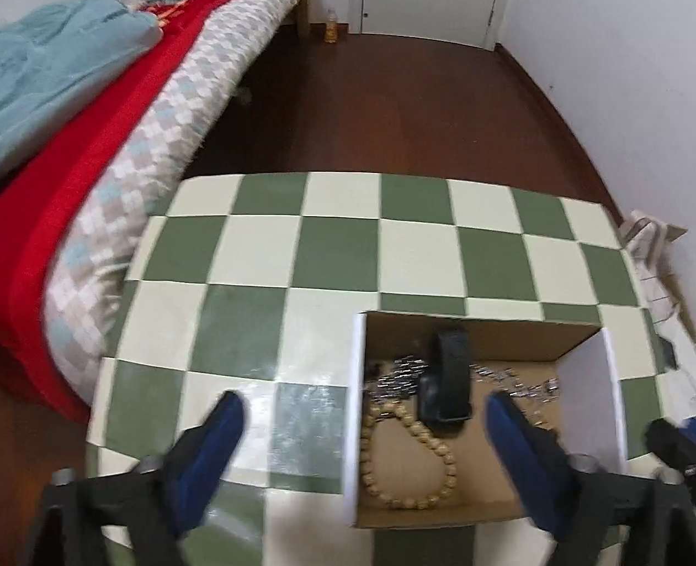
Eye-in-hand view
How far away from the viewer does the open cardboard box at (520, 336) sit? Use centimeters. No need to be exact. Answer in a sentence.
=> The open cardboard box at (520, 336) sits about 21 centimetres away.
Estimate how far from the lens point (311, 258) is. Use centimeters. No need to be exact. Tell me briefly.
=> Around 29 centimetres.
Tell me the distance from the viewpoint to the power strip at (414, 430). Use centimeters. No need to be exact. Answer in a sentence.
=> I don't see any power strip in this image.
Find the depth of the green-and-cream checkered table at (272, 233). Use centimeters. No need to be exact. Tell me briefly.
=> Roughly 31 centimetres.
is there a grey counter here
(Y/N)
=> N
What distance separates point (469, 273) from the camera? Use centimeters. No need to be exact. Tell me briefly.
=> Close to 29 centimetres.
